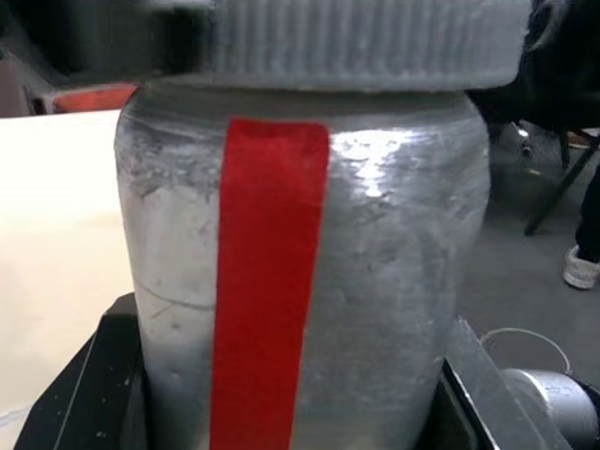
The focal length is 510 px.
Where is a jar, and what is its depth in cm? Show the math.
Pixel: (296, 343)
Endpoints: (126, 230), (452, 305)
Span in pixels = √((452 − 126)² + (305 − 230)²) = 335 px
Physical span ≈ 4.0 cm
Depth = focal length × physical span / span in pixels = 510 × 4.0 / 335 = 6.1 cm
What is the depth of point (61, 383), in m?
0.065
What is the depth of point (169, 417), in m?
0.066
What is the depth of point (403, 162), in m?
0.054
